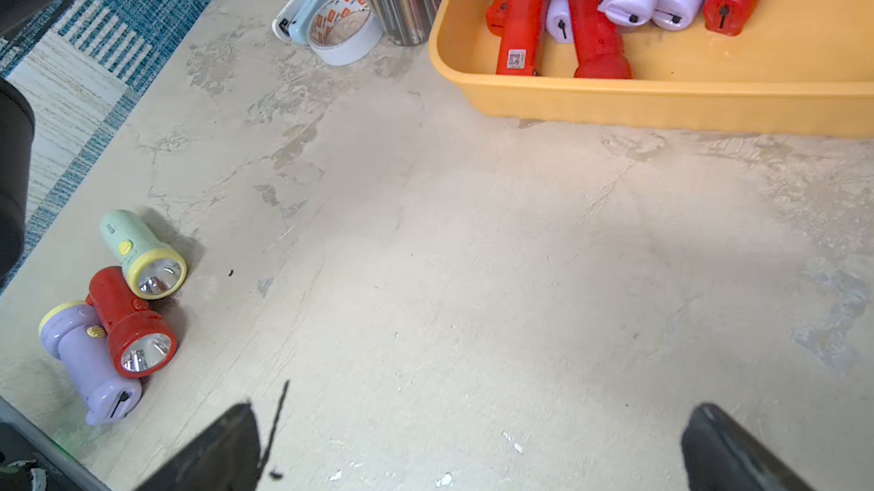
### Because of the red flashlight at (139, 334), which side of the frame is the risky lane, right or left?
left

### Which way should the red flashlight at (139, 334) slide to reach the nearer side edge of the photo, right or left?
left

